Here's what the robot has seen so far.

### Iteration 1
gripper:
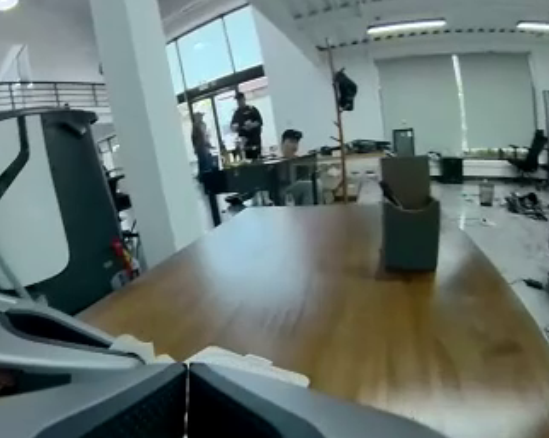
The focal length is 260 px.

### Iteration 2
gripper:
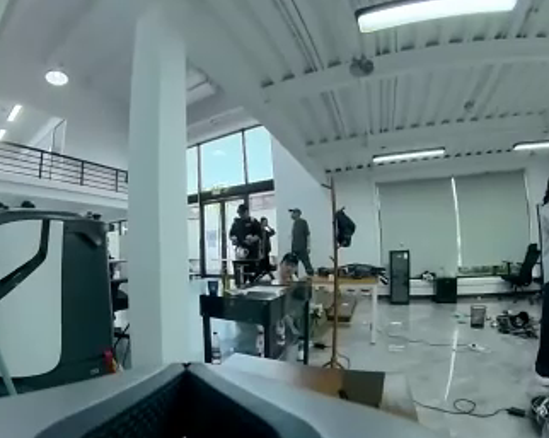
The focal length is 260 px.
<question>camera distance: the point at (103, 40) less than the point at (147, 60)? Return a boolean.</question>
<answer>False</answer>
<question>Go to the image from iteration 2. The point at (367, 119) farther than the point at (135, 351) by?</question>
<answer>104.3 inches.</answer>
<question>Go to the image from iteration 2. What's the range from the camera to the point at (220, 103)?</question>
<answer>254.5 inches.</answer>
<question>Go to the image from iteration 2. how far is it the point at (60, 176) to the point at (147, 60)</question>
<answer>271.5 inches.</answer>
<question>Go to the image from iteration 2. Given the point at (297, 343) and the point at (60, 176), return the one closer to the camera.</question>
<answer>The point at (297, 343).</answer>
